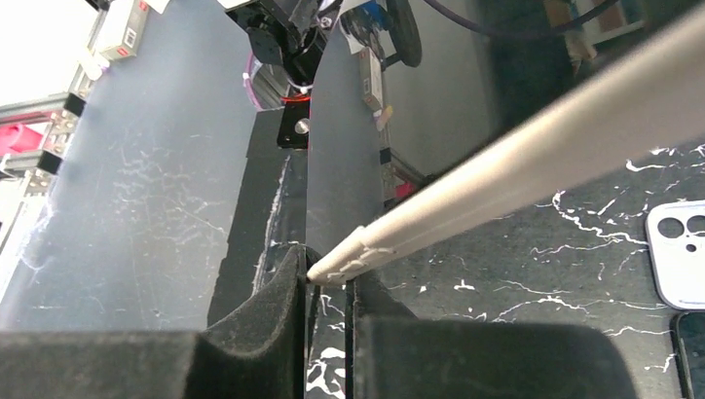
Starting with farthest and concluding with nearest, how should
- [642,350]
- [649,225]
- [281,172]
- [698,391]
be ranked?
[281,172] → [649,225] → [642,350] → [698,391]

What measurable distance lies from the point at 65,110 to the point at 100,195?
0.210 m

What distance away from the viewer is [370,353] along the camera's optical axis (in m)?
0.040

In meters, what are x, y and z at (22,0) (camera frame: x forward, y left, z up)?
(1.494, 1.163, 0.702)

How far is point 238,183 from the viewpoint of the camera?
493mm

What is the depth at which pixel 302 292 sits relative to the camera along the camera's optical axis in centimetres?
10.4

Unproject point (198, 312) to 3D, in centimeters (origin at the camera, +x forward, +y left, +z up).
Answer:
(44.4, 16.4, -12.0)

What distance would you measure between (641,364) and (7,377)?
0.348 metres

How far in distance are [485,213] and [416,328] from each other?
0.032m

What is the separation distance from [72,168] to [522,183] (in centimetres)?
75.0

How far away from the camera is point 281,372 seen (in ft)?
0.235

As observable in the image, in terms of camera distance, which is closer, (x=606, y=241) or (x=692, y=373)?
(x=692, y=373)

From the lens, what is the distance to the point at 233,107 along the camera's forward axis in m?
0.551

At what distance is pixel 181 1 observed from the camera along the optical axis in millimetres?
711

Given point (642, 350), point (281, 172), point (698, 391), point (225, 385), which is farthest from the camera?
point (281, 172)

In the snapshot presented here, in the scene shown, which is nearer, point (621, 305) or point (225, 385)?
point (225, 385)

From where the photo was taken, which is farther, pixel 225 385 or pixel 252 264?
pixel 252 264

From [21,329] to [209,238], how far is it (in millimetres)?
311

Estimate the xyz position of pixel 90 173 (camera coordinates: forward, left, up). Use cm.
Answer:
(62.3, 38.9, 3.8)

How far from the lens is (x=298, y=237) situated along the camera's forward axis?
17.02 inches

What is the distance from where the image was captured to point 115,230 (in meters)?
0.551

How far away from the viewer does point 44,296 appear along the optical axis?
55.7 cm

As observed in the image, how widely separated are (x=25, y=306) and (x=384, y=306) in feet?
2.177
